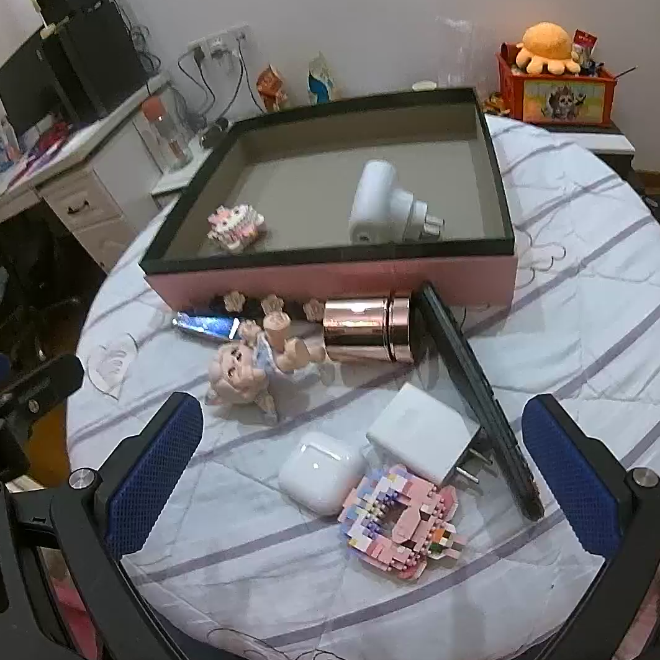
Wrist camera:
Input: Would the orange plush lead if the white charger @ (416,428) and the orange plush got reeled in toward the camera together?
Output: No.
Input: Starting at the pink brick model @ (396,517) in the picture, which horizontal direction leads toward the orange plush, right or left?
Output: Right.
Input: Would it be incorrect to say the rose-gold cylinder @ (358,327) sits farther from the lens than the orange plush?
Output: Yes.
Input: Which appears later when sweeping across the photo from right to left, the rose-gold cylinder @ (358,327) or the orange plush?
Output: The rose-gold cylinder.
Input: If you rescaled a life-size picture of the pink brick model to the real size of the orange plush, would it get smaller?
Output: No.
Input: When packing a bag, which of the pink brick model or the orange plush is the bulkier item to fit in?
Output: The orange plush.
